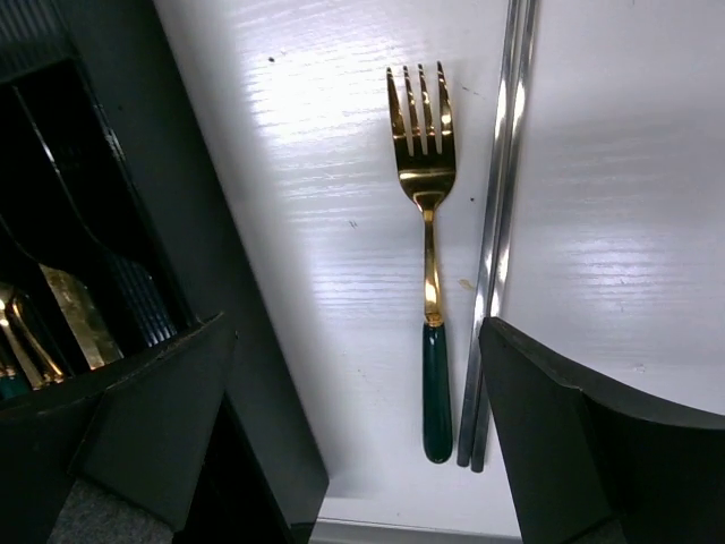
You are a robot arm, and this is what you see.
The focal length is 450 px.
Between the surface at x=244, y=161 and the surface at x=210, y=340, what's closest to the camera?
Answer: The surface at x=210, y=340 is in front.
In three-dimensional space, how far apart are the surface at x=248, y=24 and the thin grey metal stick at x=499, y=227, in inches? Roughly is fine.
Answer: ~5 inches
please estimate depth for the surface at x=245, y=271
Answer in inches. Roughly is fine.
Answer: Its depth is about 8 inches.
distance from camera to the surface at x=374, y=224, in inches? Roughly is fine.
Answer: Roughly 8 inches from the viewpoint.
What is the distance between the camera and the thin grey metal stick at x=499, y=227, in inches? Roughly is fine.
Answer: The thin grey metal stick at x=499, y=227 sits about 7 inches away.
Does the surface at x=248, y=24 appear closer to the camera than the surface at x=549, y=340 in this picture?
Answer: Yes
